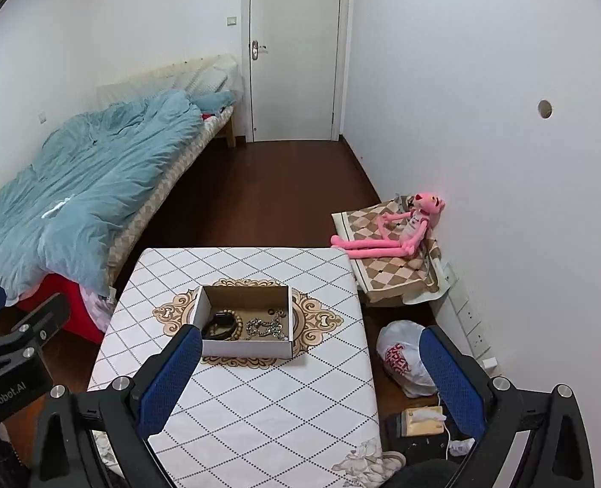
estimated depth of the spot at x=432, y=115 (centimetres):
84
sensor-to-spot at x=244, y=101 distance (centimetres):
219
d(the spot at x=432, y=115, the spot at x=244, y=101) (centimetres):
190
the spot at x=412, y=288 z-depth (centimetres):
85
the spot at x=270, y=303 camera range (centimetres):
52
